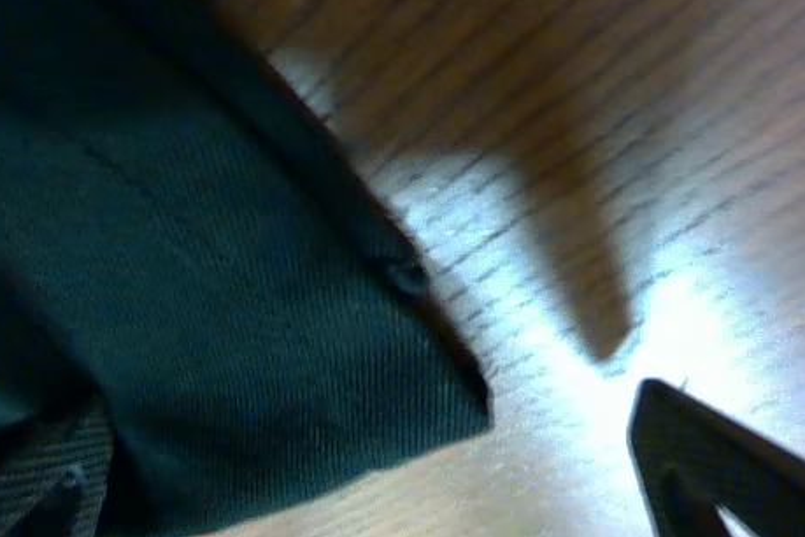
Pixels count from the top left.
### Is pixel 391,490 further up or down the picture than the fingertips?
In the picture, pixel 391,490 appears further down.

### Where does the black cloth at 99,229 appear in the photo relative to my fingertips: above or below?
The black cloth at 99,229 appears above the fingertips in the photo.

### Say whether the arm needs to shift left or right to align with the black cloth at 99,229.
Horizontally, the black cloth at 99,229 is offset from the gripper to the left.

